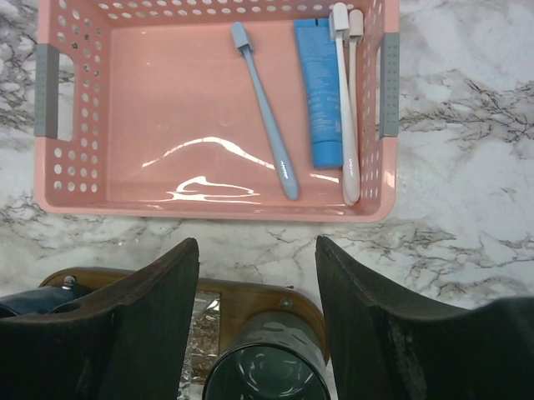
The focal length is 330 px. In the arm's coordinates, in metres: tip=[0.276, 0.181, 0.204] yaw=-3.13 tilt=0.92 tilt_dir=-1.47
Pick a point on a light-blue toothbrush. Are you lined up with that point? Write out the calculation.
Light-blue toothbrush: at (284, 167)
Spot straight below the gripper: (286, 230)
Error right in the image ≈ 0.001 m
Error up in the image ≈ 0.063 m
Image right, in the arm's axes = (cos(yaw), sin(yaw)) = (cos(-3.13), sin(-3.13)) = (-1.000, -0.012)
Image up, in the arm's axes = (-sin(yaw), cos(yaw)) = (0.012, -1.000)
Move = error right × image right + error up × image up = 0.001 × (-1.000, -0.012) + 0.063 × (0.012, -1.000) = (0.000, -0.063) m
New position = tip + move = (0.276, 0.181) + (0.000, -0.063) = (0.276, 0.118) m
Length of the move = √(0.000² + (-0.063)²) = 0.063 m
Lined up (within 0.02 m)? 0.063 ≥ 0.02, so no
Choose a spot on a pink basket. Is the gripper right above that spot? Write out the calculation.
Pink basket: at (169, 142)
Spot straight below the gripper: (286, 230)
Error right in the image ≈ -0.122 m
Error up in the image ≈ 0.095 m
Image right, in the arm's axes = (cos(yaw), sin(yaw)) = (cos(-3.13), sin(-3.13)) = (-1.000, -0.012)
Image up, in the arm's axes = (-sin(yaw), cos(yaw)) = (0.012, -1.000)
Move = error right × image right + error up × image up = -0.122 × (-1.000, -0.012) + 0.095 × (0.012, -1.000) = (0.123, -0.094) m
New position = tip + move = (0.276, 0.181) + (0.123, -0.094) = (0.399, 0.087) m
Length of the move = √(0.123² + (-0.094)²) = 0.155 m
Lined up (within 0.02 m)? 0.155 ≥ 0.02, so no
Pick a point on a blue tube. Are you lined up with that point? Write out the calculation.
Blue tube: at (318, 54)
Spot straight below the gripper: (286, 230)
Error right in the image ≈ 0.036 m
Error up in the image ≈ 0.170 m
Image right, in the arm's axes = (cos(yaw), sin(yaw)) = (cos(-3.13), sin(-3.13)) = (-1.000, -0.012)
Image up, in the arm's axes = (-sin(yaw), cos(yaw)) = (0.012, -1.000)
Move = error right × image right + error up × image up = 0.036 × (-1.000, -0.012) + 0.170 × (0.012, -1.000) = (-0.034, -0.170) m
New position = tip + move = (0.276, 0.181) + (-0.034, -0.170) = (0.242, 0.011) m
Length of the move = √((-0.034)² + (-0.170)²) = 0.173 m
Lined up (within 0.02 m)? 0.173 ≥ 0.02, so no
